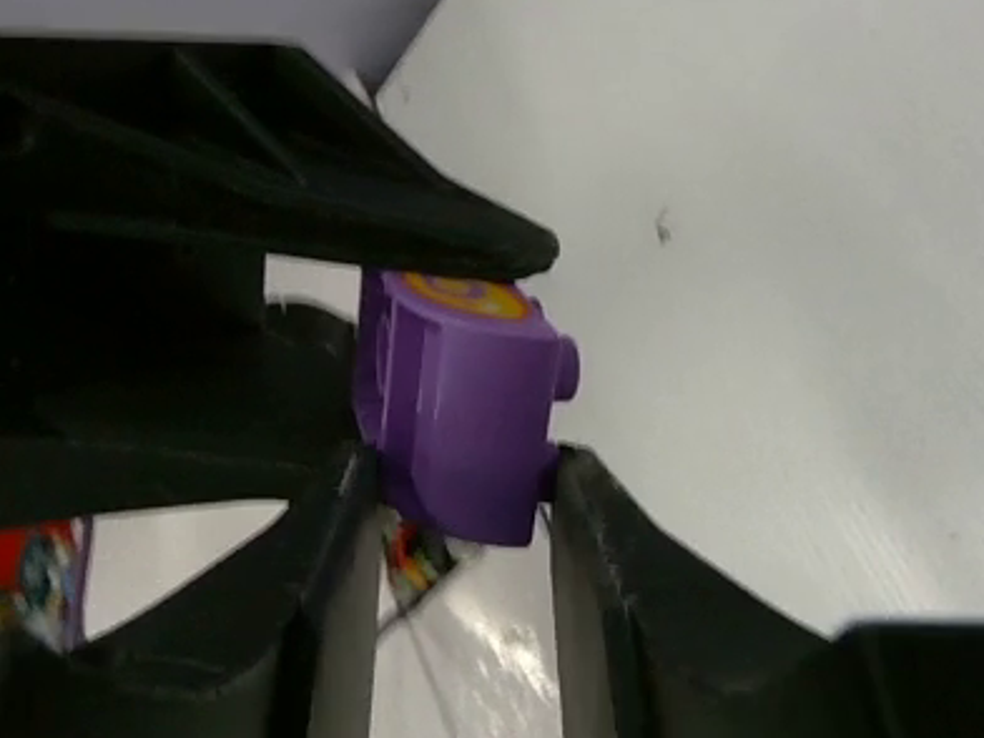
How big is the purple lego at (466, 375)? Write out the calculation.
True span ≈ 3.6 cm
Opposite edges: (454, 536), (474, 283)
Span in pixels = √((474 − 454)² + (536 − 283)²) = 254 px
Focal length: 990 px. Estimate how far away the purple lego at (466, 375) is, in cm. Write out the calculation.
Distance from the camera = focal length × true span / span in pixels = 990 × 3.6 / 254 = 14.0 cm
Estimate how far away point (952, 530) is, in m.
0.35
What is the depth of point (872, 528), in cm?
37.6
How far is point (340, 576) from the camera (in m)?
0.10
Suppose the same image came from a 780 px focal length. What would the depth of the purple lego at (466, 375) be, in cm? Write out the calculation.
Distance from the camera = focal length × true span / span in pixels = 780 × 3.6 / 254 = 11.1 cm
